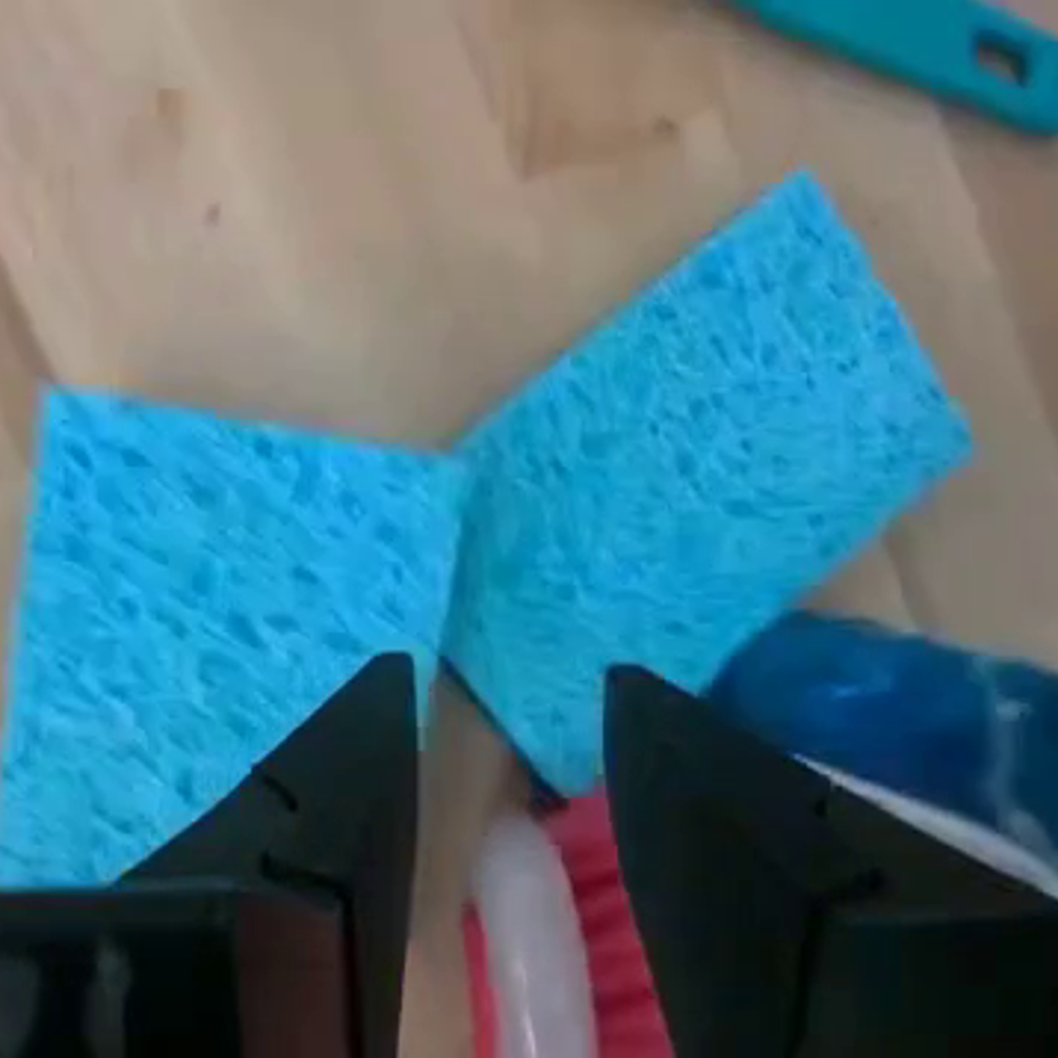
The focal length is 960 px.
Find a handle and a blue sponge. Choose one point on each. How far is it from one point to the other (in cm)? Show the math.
Handle: at (964, 42), depth ≈ 18.2 cm
Blue sponge: at (713, 450), depth ≈ 16.7 cm
Difference across the image ≈ 9.6 cm
Depth difference = 18.2 - 16.7 = 1.5 cm
Straight-line distance = sqrt(difference across the image^2 + depth difference^2) = sqrt(9.6^2 + 1.5^2) = 9.7 cm
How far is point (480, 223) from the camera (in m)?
0.169
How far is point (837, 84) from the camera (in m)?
0.184
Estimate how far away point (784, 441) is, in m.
0.169
